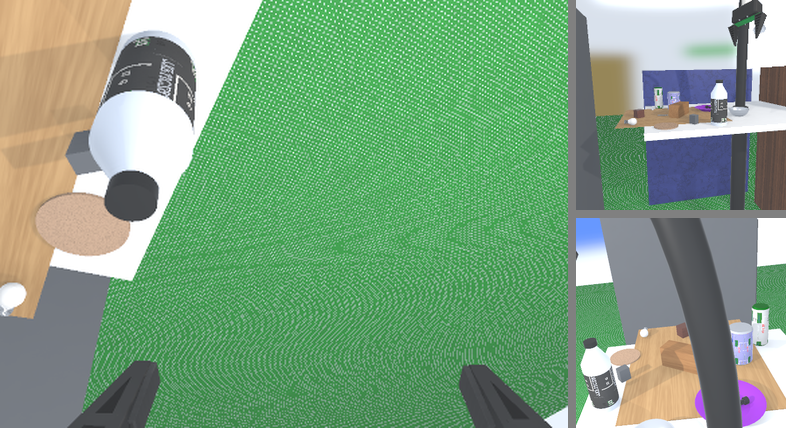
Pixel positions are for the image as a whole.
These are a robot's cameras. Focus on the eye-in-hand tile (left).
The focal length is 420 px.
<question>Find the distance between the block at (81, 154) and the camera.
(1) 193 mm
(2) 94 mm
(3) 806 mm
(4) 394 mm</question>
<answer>(4) 394 mm</answer>
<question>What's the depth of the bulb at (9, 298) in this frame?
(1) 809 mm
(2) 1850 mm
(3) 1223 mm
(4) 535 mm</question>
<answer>(4) 535 mm</answer>
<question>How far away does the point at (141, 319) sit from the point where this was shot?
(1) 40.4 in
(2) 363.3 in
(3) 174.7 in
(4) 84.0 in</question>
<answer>(4) 84.0 in</answer>
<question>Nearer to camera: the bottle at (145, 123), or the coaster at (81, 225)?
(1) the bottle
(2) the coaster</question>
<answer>(1) the bottle</answer>
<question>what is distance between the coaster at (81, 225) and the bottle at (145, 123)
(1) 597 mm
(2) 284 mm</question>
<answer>(2) 284 mm</answer>
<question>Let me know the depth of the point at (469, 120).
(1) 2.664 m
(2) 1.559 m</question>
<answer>(2) 1.559 m</answer>
